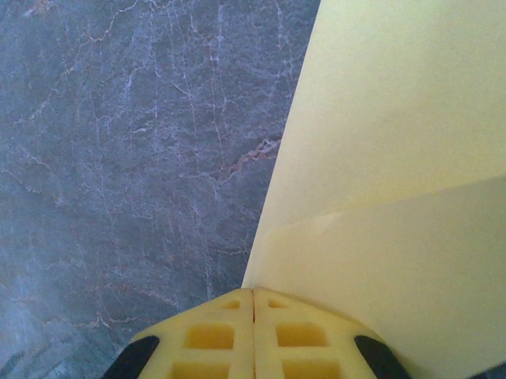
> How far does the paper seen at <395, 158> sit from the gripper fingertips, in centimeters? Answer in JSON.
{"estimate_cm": 5.9}
